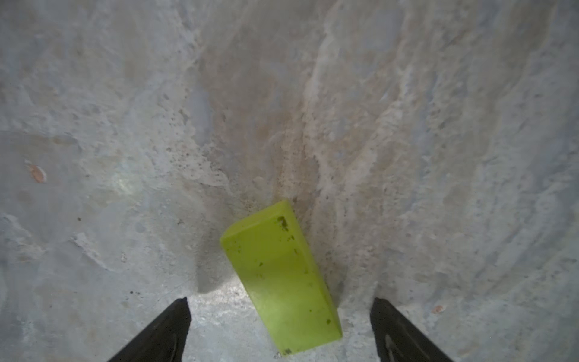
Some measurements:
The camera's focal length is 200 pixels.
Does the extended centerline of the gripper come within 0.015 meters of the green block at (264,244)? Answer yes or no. no
